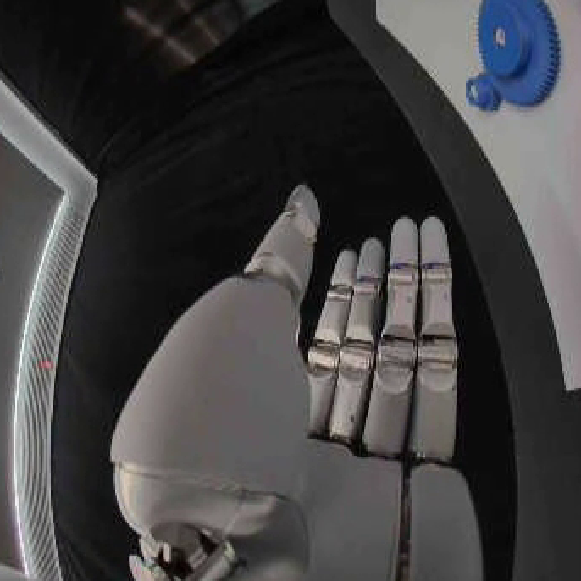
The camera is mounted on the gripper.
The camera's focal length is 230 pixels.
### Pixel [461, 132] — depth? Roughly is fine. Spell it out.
six inches

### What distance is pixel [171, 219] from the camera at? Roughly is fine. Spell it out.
thirty-five inches

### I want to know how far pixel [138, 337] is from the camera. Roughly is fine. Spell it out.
thirty inches

